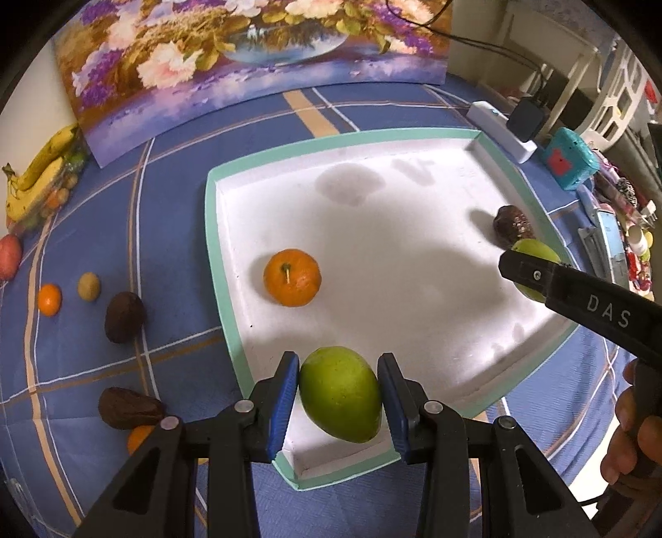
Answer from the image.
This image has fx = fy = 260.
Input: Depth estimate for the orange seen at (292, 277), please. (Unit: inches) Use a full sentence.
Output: Seen from the camera, the orange seen at (292, 277) lies at a depth of 5.6 in.
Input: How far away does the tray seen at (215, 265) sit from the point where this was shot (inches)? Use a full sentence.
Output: The tray seen at (215, 265) is at a depth of 5.8 in.
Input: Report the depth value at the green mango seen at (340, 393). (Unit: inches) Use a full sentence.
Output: Looking through the camera, the green mango seen at (340, 393) is about 3.7 in away.
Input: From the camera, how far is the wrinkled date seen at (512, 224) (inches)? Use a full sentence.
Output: Seen from the camera, the wrinkled date seen at (512, 224) lies at a depth of 6.7 in.
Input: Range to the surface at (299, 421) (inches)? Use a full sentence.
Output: The camera depth at the surface at (299, 421) is 5.6 in.
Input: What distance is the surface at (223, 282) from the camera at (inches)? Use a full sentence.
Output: Seen from the camera, the surface at (223, 282) lies at a depth of 5.8 in.
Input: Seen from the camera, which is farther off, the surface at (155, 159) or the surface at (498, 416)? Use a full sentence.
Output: Measured from the camera, the farther of the surface at (155, 159) and the surface at (498, 416) is the surface at (155, 159).
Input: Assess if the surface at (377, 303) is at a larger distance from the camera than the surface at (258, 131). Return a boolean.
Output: false
